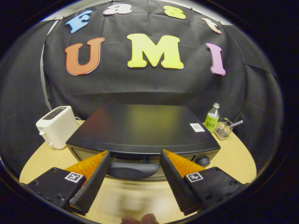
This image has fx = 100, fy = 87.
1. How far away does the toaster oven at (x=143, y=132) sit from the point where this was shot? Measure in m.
Maybe 0.200 metres.
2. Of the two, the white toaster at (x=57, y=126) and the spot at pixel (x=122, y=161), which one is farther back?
Probably the white toaster at (x=57, y=126).
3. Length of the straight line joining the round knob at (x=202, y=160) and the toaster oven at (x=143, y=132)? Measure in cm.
14.5 centimetres
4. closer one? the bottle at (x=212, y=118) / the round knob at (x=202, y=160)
The round knob is in front.
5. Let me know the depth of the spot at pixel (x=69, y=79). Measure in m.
Looks like 0.498 metres.
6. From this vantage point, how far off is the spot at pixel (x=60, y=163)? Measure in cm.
The depth is 21.9 centimetres.
